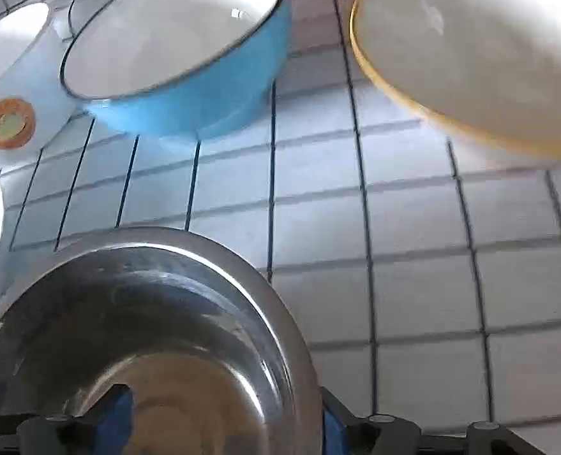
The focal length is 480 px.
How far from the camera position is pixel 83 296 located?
15.7cm

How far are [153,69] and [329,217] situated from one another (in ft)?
0.514

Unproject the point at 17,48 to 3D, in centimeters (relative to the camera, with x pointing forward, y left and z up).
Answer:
(36.1, 22.6, 16.8)

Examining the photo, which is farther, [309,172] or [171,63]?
[171,63]

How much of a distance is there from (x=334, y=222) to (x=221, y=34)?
0.148 m

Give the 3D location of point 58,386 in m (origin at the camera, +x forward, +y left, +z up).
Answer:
(0.158, 0.082, -0.059)

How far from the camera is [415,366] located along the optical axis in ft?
0.659

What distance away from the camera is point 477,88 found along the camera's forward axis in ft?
0.820

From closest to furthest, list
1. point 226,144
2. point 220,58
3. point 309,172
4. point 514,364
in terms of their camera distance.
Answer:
1. point 514,364
2. point 220,58
3. point 309,172
4. point 226,144

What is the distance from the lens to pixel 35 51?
0.288 metres

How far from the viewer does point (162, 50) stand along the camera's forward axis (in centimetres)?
30.1

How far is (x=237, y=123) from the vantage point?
0.929ft

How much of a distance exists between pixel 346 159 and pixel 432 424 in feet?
0.476

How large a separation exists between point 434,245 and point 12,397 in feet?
0.647

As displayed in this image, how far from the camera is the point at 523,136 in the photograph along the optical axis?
234mm

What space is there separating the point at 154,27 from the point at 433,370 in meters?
0.268

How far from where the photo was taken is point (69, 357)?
159 millimetres

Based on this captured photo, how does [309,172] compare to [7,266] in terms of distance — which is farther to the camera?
[7,266]

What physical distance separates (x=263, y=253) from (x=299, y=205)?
0.033m

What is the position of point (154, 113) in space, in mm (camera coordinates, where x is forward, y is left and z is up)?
(227, 61, 57)

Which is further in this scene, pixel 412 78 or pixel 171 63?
pixel 171 63

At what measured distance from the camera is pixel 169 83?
21.2 centimetres

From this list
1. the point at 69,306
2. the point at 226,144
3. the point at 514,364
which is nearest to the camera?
the point at 69,306
